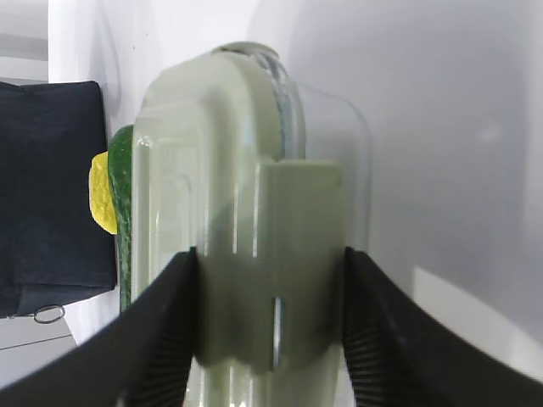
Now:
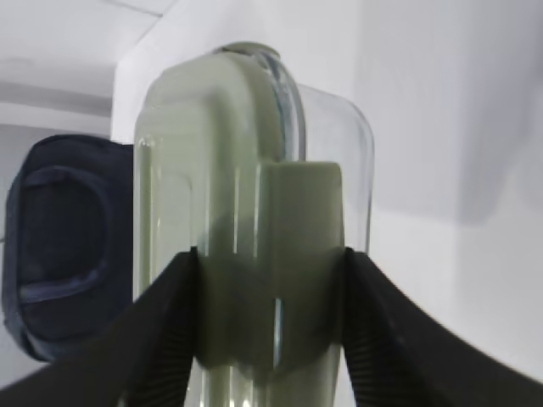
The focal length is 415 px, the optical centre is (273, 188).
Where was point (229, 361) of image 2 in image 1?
moved
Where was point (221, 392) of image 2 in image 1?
moved
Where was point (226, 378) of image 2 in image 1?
moved
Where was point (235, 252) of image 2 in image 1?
moved
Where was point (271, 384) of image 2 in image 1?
moved
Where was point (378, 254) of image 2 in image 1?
hidden
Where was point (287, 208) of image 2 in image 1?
moved
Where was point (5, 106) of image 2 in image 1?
out of view
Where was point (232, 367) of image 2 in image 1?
moved
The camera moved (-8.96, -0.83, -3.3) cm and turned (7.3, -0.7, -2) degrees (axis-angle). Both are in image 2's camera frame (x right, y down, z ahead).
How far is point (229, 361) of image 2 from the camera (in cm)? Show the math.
In image 1: it moved, so can't triangulate
Depth by eye: about 11.0 cm
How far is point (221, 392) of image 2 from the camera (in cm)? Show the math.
In image 1: it moved, so can't triangulate
Depth by eye: about 11.2 cm
